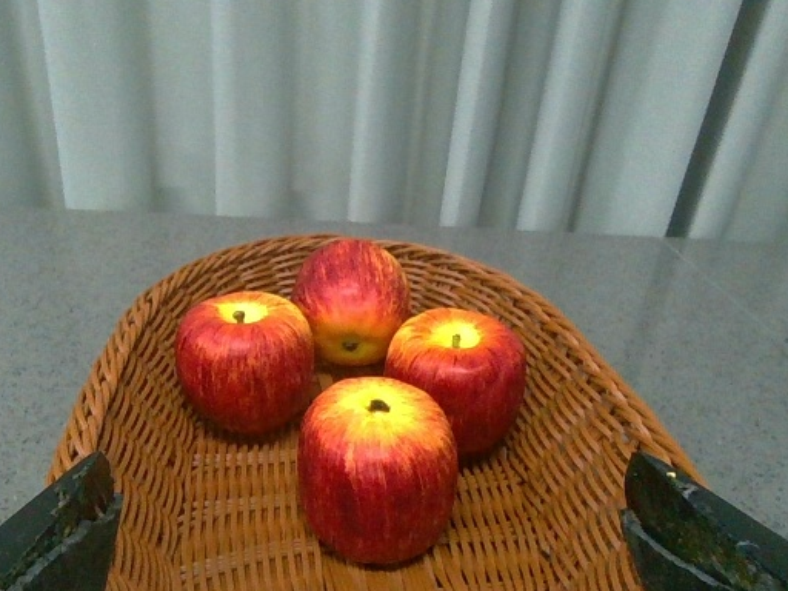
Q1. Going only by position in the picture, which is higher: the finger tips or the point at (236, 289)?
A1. The point at (236, 289).

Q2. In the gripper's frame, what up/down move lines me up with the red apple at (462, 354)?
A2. Down by 0.081 meters.

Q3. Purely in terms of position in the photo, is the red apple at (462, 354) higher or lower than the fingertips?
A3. Higher.

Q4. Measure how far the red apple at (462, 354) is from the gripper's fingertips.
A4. Roughly 0.193 meters.

